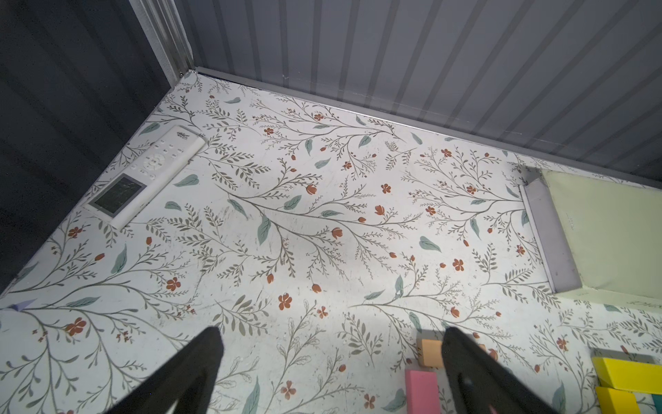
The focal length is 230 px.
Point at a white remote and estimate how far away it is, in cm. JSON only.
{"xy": [122, 197], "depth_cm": 28.7}
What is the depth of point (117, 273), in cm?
26.3
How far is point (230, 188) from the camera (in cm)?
33.0
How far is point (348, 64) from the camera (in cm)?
42.0
